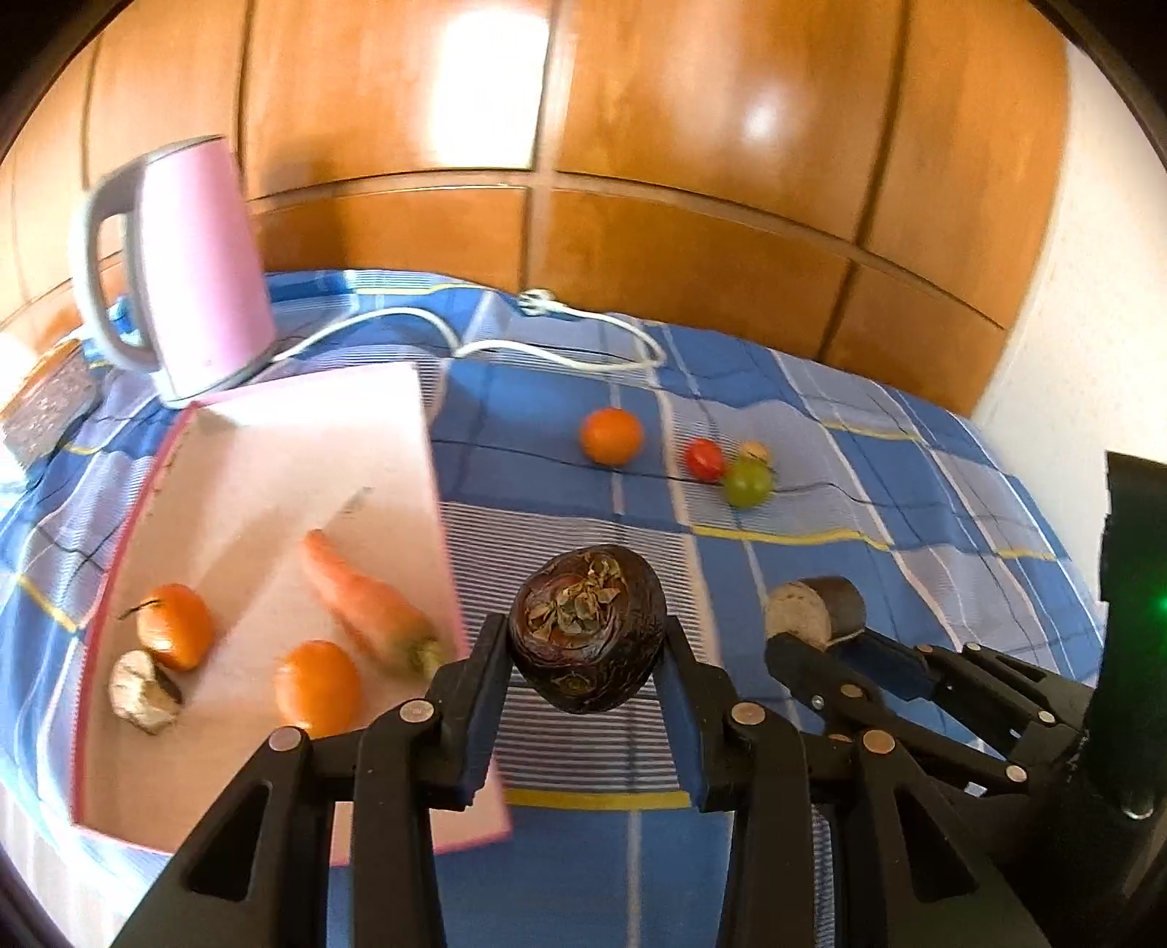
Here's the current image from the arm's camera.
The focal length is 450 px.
(1) Suppose a laser rangefinder on the camera measures both. Which reflection returns sooner, the red tomato at (702, 456) or the dark wrinkled round fruit at (585, 626)?
Solution: the dark wrinkled round fruit
(2) Would the carrot be cut away before the middle if you cropped the photo bit by bit from its right side?
Solution: no
(3) Suppose someone exchanges the positions of the carrot and the red tomato at (702, 456); where would the red tomato at (702, 456) sit relative to the carrot in the photo, right or left?
Solution: left
(4) Would the red tomato at (702, 456) need a longer hook than the carrot to pull it in to the camera?
Solution: yes
(5) A laser rangefinder at the camera fires one pulse that strikes both the carrot and the green fruit at (747, 482). Does the reflection off the carrot come back later?
Solution: no
